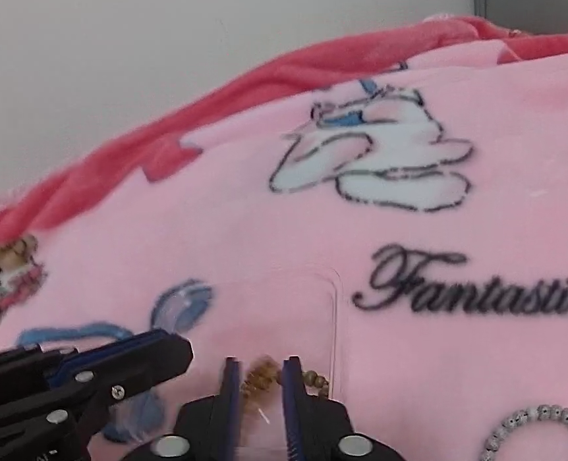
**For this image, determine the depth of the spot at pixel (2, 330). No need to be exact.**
0.32 m

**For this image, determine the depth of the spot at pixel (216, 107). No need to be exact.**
0.58 m

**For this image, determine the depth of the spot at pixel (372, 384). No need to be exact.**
0.21 m

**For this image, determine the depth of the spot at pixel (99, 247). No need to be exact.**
0.39 m

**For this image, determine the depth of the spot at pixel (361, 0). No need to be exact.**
0.76 m

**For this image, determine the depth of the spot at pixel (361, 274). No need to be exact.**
0.27 m

